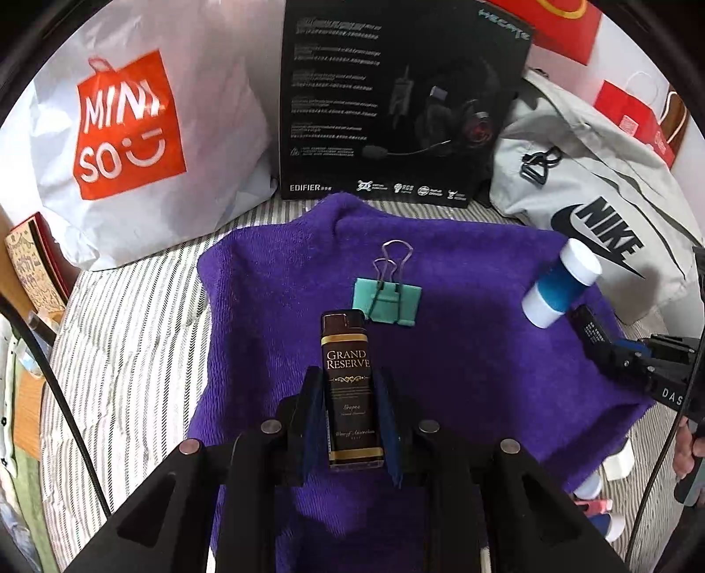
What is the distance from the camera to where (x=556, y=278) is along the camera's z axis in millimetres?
155

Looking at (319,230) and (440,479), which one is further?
(319,230)

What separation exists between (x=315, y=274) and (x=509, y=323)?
0.494 feet

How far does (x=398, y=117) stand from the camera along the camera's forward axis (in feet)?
0.597

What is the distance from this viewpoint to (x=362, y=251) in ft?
0.615

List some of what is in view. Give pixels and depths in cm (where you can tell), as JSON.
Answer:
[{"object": "teal binder clip", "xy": [387, 299], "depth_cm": 16.5}, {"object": "striped sheet", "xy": [132, 308], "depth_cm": 16.1}, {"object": "black headset box", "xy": [396, 97], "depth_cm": 16.6}, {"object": "purple towel", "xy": [273, 282], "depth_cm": 16.8}, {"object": "dark brown lighter", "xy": [348, 374], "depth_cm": 11.6}, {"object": "Miniso bag", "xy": [128, 128]}]

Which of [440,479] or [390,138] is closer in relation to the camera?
[440,479]

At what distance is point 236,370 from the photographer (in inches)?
4.84

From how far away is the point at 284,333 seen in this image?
0.158m

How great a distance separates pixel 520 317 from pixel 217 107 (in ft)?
0.869

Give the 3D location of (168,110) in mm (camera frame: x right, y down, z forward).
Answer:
(-92, -101, 88)

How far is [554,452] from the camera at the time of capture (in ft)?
0.414

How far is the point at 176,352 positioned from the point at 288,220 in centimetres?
14.6

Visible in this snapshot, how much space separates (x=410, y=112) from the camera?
0.584ft

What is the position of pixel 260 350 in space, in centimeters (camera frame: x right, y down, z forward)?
(-5.0, 2.6, 14.6)

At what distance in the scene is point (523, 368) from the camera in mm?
163

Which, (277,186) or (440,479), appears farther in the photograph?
(277,186)

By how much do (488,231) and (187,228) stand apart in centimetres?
24.5
